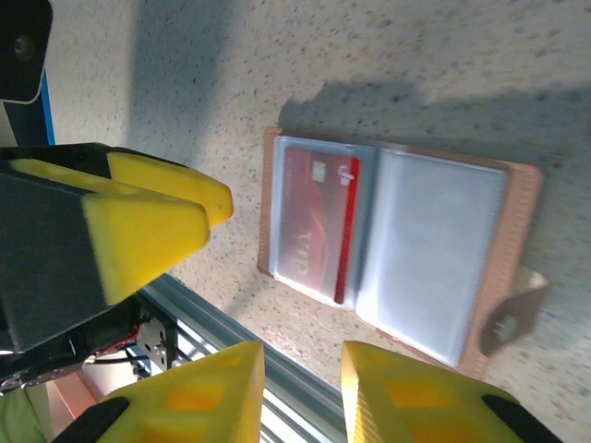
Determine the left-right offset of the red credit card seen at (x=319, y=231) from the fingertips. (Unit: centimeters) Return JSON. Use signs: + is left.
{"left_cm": -1.1}
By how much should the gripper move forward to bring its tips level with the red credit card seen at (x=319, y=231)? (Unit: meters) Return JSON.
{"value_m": 0.120}
